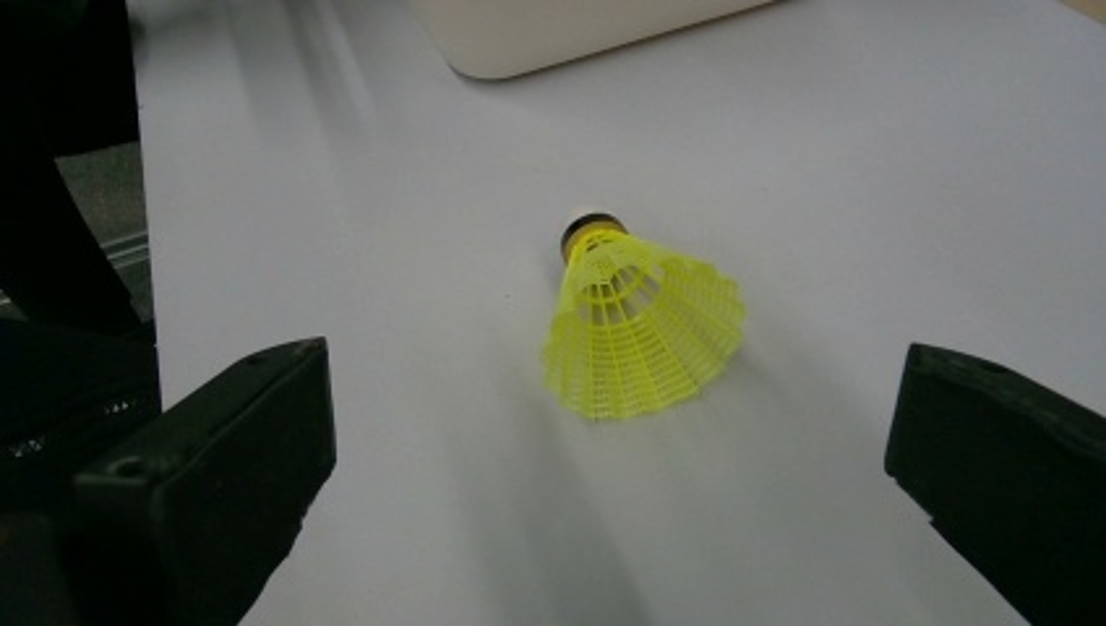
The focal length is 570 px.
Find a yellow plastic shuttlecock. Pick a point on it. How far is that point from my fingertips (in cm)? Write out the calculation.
Where the fingertips would meet: at (596, 345), depth ≈ 11.2 cm
Yellow plastic shuttlecock: at (642, 342), depth ≈ 20.8 cm
Ahead = object depth − fingertip depth = 20.8 − 11.2 = 9.6 cm
Right of the fingertips ≈ 2.4 cm
Down from the fingertips ≈ 0.5 cm
Distance = √(ahead² + right² + down²) = √(9.6² + 2.4² + 0.5²) = 9.9 cm
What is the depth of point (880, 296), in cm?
21.6
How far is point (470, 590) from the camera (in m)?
0.167
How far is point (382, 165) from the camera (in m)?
0.274
